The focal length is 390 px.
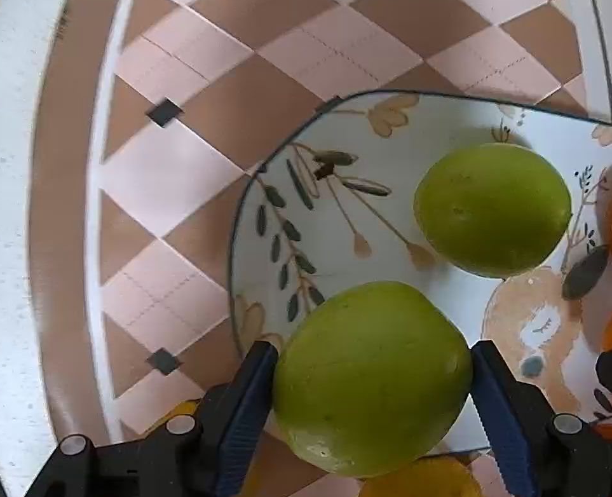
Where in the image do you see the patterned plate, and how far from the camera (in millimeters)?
[306, 196], 161 millimeters

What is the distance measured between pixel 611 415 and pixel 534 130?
16.1 cm

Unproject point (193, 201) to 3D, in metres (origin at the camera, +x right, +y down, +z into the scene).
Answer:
(-0.053, -0.021, 0.177)

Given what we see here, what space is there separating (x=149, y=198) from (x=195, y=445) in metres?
0.14

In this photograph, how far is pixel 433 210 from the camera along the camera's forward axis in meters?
0.13

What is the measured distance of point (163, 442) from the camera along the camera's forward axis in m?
0.07

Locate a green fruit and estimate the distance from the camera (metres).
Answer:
[368, 371], 0.095 metres

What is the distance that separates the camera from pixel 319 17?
171mm

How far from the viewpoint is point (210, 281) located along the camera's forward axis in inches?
7.03

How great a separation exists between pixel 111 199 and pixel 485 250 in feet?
0.56

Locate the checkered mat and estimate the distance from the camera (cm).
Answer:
(241, 22), 17.2 cm

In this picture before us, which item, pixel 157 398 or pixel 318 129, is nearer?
pixel 318 129

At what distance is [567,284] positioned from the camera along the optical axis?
0.17 meters

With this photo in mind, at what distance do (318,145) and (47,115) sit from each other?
15.8cm

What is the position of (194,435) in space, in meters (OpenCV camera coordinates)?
(-0.024, 0.038, 0.071)

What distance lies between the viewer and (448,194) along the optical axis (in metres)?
0.13

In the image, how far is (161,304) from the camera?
0.18m

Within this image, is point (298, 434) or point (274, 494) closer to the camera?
point (298, 434)

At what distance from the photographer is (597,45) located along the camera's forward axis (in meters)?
0.17
